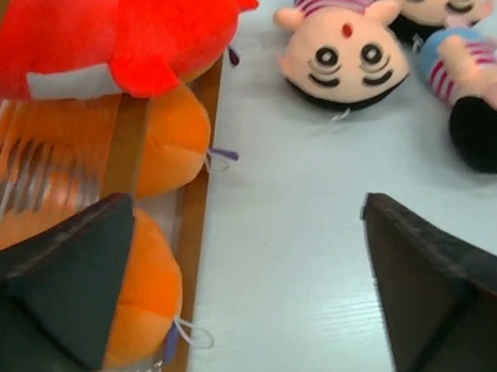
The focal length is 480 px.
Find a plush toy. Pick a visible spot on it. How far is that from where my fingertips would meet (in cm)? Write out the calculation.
Where the fingertips would meet: pixel (248, 201), depth ≈ 14.9 cm
Plush toy: pixel (344, 62), depth ≈ 46.3 cm
Forward = object depth - fingertip depth = 46.3 - 14.9 = 31.4 cm
Right of the fingertips ≈ 8.0 cm
Down from the fingertips ≈ -10.0 cm
Total distance = √(forward² + right² + down²) = √(31.4² + 8.0² + (-10.0)²) = 33.9 cm
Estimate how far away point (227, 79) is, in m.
0.533
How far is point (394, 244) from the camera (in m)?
0.108
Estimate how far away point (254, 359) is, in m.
0.414
